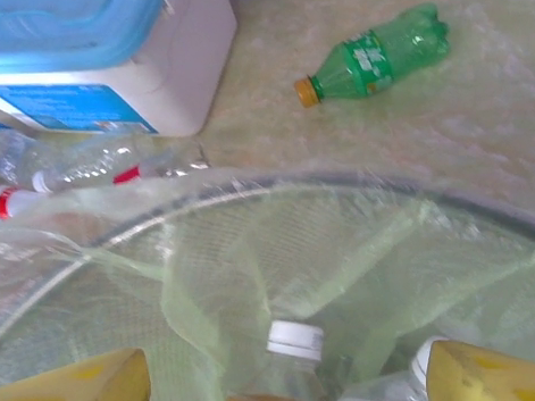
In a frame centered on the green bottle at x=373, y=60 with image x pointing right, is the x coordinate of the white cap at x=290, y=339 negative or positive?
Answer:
negative
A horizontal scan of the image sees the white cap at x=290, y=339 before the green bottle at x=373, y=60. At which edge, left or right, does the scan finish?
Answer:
right
